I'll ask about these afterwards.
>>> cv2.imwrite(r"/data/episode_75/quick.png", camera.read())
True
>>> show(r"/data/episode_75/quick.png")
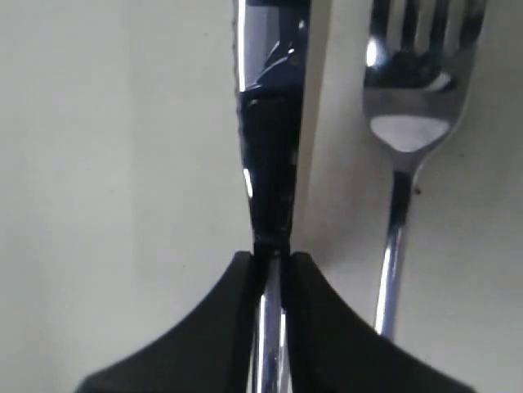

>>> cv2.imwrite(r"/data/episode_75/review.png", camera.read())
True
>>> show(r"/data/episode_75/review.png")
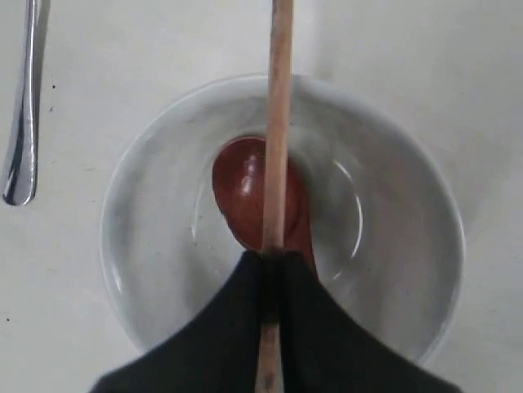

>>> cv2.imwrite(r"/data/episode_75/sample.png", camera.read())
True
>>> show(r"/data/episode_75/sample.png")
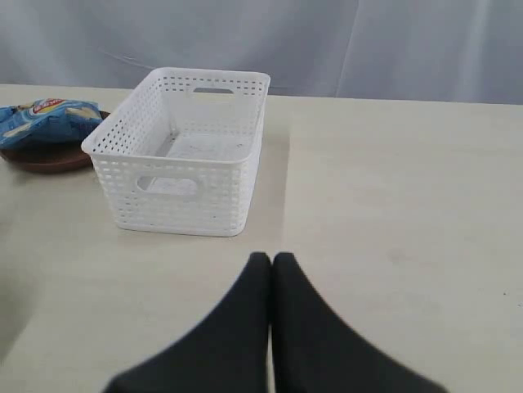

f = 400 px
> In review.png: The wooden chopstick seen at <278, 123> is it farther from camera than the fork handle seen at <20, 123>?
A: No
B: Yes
A
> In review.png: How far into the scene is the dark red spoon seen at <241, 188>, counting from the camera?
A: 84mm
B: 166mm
B
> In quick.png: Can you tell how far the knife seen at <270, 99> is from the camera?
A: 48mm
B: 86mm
B
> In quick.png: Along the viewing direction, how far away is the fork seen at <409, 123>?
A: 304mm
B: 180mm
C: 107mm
C
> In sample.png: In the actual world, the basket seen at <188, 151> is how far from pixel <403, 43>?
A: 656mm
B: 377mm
A
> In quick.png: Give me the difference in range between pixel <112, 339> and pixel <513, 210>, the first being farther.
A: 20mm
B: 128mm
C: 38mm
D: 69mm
D
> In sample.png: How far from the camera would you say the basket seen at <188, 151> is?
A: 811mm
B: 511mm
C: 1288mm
B
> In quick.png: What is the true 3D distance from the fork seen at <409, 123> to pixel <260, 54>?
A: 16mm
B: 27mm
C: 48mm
C
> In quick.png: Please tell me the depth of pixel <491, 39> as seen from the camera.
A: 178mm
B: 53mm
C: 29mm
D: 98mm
D
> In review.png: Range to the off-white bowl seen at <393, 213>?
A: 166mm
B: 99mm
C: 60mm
A
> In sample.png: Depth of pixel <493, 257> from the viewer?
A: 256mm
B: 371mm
B
